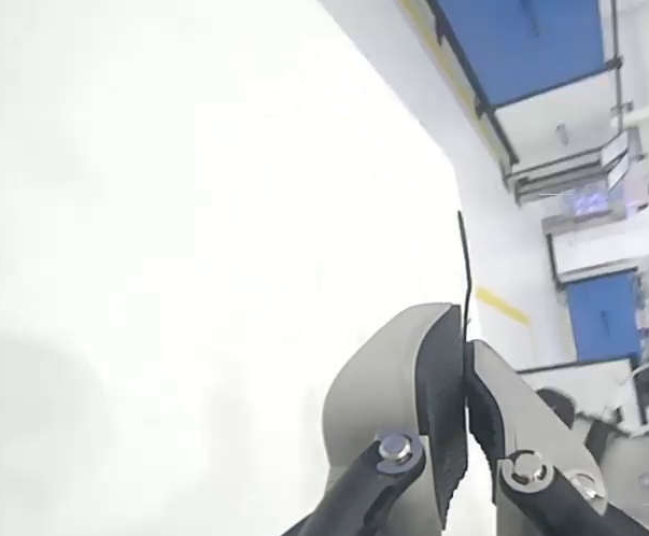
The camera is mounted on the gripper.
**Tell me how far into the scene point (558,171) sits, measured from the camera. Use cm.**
362.2 cm

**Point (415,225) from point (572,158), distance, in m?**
3.492 m

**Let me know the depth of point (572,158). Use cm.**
349.3 cm

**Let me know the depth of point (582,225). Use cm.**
395.0 cm

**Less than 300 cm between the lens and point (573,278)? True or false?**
false

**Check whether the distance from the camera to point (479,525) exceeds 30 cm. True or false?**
true

